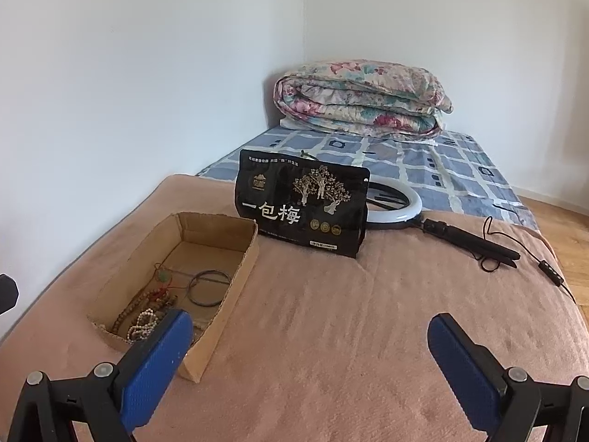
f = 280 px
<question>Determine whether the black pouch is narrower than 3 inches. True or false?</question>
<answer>False</answer>
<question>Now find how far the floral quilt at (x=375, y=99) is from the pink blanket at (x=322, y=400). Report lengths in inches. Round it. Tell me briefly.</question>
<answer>Approximately 42 inches.</answer>
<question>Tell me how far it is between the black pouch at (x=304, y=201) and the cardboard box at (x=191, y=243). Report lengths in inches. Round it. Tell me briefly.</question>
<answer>Estimated: 9 inches.</answer>
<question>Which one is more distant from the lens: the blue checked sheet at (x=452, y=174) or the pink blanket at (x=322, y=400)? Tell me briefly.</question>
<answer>The blue checked sheet lies farther out.</answer>
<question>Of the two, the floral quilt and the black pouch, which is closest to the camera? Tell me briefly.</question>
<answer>The nearer one is the black pouch.</answer>
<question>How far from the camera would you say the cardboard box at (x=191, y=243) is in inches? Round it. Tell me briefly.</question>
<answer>19 inches, roughly.</answer>
